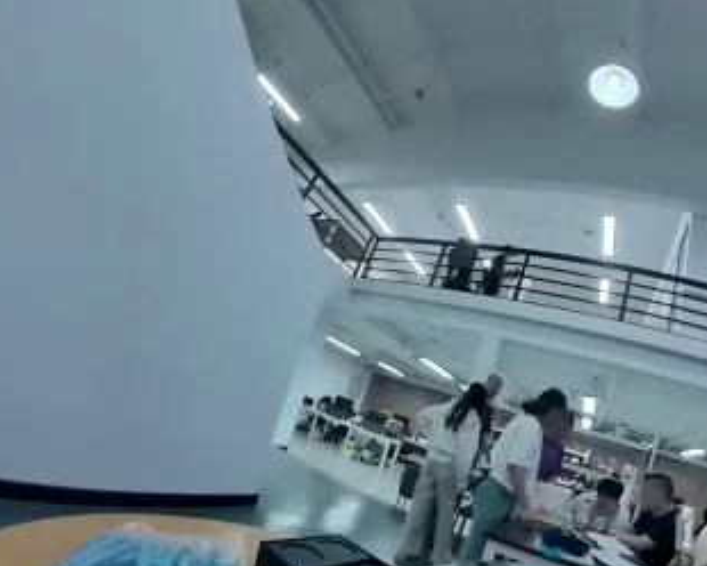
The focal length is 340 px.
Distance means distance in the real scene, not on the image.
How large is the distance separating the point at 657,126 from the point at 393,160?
13.553 feet

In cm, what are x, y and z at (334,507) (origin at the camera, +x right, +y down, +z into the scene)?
(-33.9, 220.2, 310.5)

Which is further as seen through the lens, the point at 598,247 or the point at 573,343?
the point at 598,247

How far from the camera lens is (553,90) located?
4.260m

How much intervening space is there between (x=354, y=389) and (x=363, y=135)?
5210mm

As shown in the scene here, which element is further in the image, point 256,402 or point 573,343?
point 573,343

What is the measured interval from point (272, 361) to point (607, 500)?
2690 mm

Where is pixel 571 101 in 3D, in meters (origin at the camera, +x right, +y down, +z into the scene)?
(2.725, -2.765, 4.205)

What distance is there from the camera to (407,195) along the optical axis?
726.0cm

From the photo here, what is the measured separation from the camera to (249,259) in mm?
2423

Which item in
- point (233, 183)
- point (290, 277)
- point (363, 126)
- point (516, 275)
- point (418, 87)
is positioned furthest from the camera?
point (363, 126)

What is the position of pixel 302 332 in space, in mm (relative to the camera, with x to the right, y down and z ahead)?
(-414, 378, 2879)

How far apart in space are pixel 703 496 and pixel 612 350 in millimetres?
4704

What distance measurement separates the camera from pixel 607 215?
4890mm

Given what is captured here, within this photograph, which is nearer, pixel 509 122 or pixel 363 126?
pixel 509 122

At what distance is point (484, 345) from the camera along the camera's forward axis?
146.46 inches

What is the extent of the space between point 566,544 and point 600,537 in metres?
0.653

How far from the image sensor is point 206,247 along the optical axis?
216.7 cm

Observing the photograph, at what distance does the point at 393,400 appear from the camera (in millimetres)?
7285

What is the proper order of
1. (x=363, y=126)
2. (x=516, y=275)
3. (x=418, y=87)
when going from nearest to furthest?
(x=516, y=275), (x=418, y=87), (x=363, y=126)

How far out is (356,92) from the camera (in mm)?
5946

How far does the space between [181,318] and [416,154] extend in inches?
192.48

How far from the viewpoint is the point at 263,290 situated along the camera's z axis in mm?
2534
